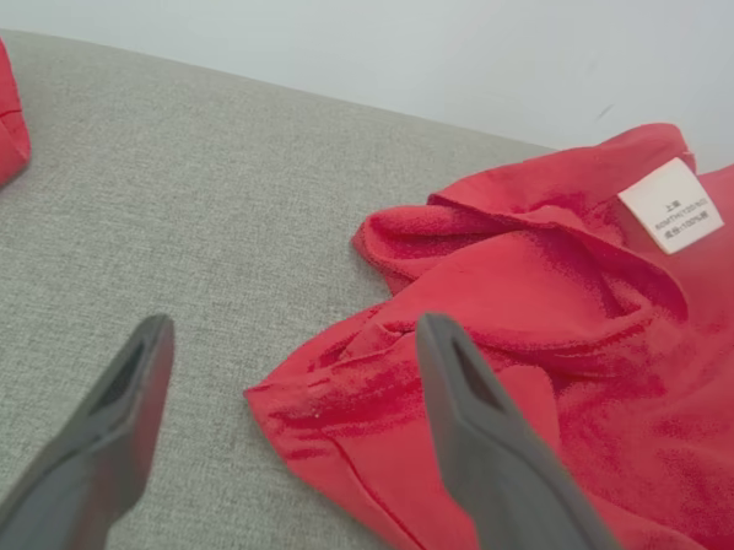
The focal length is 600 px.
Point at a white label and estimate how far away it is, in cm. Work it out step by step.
Position in the image: (665, 200)
Edges: (649, 175), (694, 242)
Span in the image = sqrt((694 - 649)^2 + (242 - 175)^2) = 81 px
Actual span: about 3.1 cm
Distance from the camera = focal length * actual span / span in the image = 600 * 3.1 / 81 = 23.0 cm
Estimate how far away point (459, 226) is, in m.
0.240
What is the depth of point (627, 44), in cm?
54.6
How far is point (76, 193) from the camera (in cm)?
26.1
